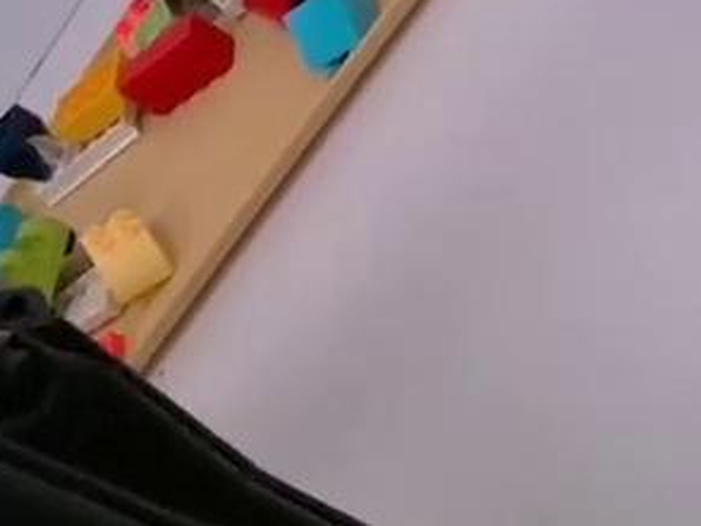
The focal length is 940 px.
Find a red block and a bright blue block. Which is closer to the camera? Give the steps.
Red block: at (187, 56), depth ≈ 51.6 cm
Bright blue block: at (336, 17), depth ≈ 42.3 cm
Comparison: 42.3 < 51.6
Closer: bright blue block
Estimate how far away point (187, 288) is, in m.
0.455
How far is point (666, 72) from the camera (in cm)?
31.4
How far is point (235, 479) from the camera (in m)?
0.126
